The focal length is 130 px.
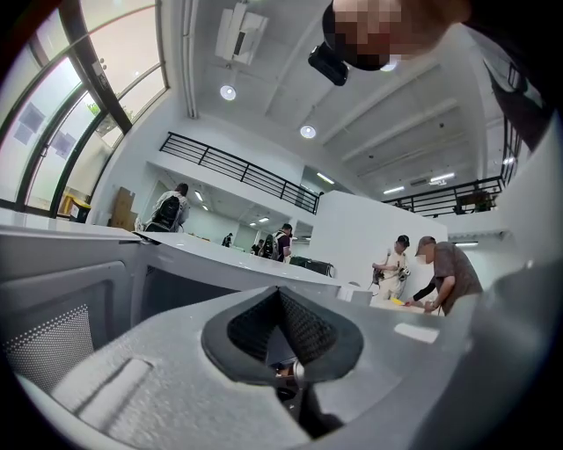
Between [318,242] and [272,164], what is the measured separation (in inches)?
120.21

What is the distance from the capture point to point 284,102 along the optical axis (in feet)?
11.501

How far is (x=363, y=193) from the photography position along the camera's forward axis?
573.5 cm

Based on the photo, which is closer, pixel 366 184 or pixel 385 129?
pixel 385 129

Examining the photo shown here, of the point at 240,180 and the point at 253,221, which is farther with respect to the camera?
the point at 253,221

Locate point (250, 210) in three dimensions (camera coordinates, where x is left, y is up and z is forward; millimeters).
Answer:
(1170, 529, 5005)

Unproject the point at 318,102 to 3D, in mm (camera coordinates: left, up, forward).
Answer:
(-1173, 3853, 3236)

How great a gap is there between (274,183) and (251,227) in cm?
276.8

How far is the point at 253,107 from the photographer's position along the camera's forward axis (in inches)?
149.34

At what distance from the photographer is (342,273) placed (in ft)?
9.629

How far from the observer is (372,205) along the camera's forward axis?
2.864 meters

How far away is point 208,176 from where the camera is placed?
3687 millimetres

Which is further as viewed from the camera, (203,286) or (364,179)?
(364,179)

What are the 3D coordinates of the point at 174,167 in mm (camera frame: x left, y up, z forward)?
(3247, 1745, 3253)

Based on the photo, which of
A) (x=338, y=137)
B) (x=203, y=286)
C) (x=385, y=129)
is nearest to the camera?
(x=203, y=286)

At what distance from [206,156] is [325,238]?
4513 millimetres

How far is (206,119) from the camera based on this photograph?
3593 mm

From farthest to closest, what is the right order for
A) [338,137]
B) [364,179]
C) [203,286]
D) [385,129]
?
[364,179], [338,137], [385,129], [203,286]

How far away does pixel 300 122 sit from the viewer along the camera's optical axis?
4117 millimetres

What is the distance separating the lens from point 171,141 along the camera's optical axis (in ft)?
10.153

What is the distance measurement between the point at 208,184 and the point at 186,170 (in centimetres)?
82.4

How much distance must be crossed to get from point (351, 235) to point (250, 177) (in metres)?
3.504

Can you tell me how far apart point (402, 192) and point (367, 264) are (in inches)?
204.20
